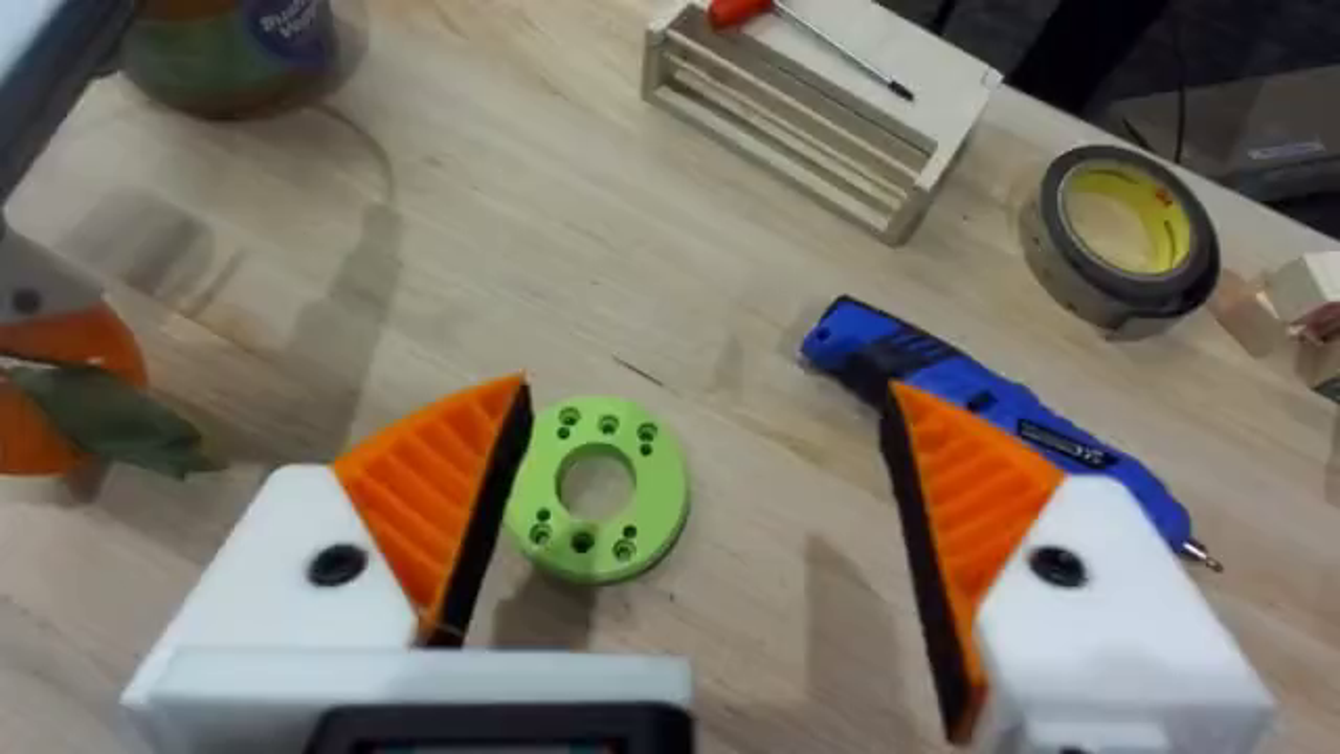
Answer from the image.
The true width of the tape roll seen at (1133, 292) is 4.5 in.
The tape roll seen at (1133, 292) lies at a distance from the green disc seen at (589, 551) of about 13.0 in.
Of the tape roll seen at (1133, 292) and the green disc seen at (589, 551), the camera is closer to the green disc.
